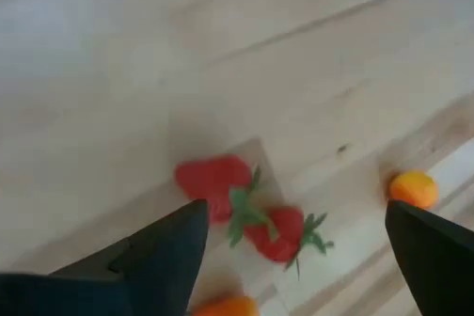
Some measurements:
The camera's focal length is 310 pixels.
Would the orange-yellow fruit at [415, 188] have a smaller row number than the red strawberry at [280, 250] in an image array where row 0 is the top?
Yes.

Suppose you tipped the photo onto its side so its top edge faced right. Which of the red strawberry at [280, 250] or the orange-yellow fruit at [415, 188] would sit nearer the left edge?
The red strawberry.

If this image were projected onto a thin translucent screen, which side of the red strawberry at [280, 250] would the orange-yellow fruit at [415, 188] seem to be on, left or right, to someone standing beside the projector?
Right.

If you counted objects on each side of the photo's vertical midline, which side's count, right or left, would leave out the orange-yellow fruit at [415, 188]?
Left.

